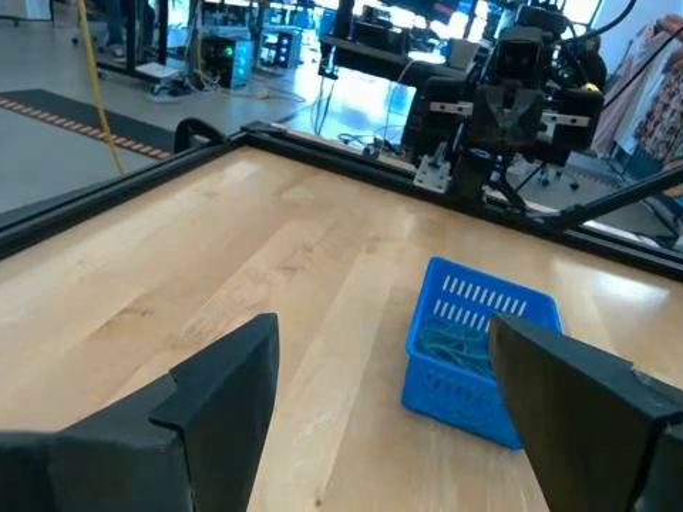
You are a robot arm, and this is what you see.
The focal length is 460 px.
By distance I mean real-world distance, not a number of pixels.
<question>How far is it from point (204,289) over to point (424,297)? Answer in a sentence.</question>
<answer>I get 18.4 centimetres.</answer>
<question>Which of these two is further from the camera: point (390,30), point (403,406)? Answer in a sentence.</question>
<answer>I think point (390,30).</answer>
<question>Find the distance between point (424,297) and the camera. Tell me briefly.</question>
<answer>35.0 centimetres or so.</answer>
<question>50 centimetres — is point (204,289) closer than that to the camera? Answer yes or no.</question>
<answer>yes</answer>
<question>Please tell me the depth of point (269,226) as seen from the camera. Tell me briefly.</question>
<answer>Somewhere near 52.2 centimetres.</answer>
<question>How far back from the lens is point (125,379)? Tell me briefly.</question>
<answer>Roughly 28.9 centimetres.</answer>
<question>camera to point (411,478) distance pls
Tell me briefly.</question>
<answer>Estimated at 27.4 centimetres.</answer>
